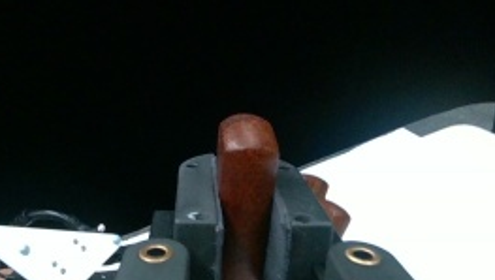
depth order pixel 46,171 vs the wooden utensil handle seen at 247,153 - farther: Pixel 46,171.
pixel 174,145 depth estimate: 1106 mm.
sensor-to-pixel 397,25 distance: 1223 mm.
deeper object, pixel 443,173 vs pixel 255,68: Pixel 255,68.
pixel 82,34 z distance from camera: 897 mm.
